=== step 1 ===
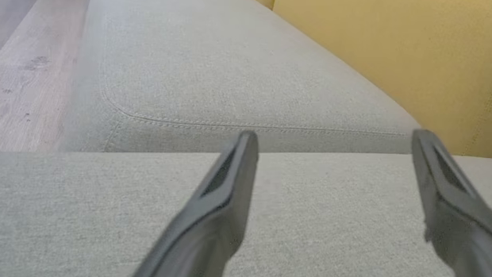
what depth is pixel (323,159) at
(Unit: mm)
408 mm
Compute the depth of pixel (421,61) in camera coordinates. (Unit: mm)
752 mm
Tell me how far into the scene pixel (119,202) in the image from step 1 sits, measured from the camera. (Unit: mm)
278 mm
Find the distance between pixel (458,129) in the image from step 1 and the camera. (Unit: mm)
669 mm
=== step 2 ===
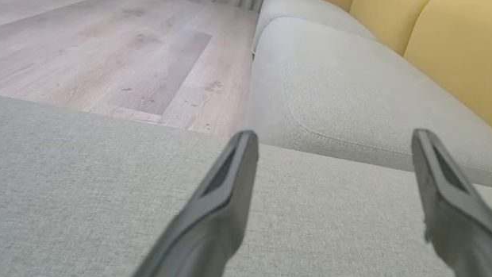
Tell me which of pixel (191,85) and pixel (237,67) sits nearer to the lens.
pixel (191,85)
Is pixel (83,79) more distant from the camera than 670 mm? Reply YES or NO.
YES
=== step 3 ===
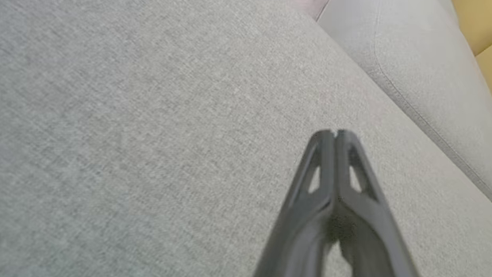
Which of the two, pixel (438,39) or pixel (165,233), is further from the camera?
pixel (438,39)
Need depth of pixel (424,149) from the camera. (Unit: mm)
379 mm
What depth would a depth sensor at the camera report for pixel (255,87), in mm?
243 mm
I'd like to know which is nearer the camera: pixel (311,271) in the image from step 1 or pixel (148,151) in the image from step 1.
pixel (311,271) in the image from step 1
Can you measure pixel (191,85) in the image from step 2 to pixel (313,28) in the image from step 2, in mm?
531 mm
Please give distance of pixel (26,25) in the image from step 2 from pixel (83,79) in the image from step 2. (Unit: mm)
556 mm
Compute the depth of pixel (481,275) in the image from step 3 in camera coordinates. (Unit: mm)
294 mm
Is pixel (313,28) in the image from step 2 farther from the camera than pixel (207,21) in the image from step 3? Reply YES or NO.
YES
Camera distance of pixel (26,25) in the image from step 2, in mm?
1738 mm
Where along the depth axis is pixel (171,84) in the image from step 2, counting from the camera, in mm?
1551 mm
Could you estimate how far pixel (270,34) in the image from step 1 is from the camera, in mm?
905 mm
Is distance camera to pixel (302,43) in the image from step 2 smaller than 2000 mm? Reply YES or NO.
YES
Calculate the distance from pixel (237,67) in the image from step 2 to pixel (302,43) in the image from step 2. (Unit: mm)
841 mm
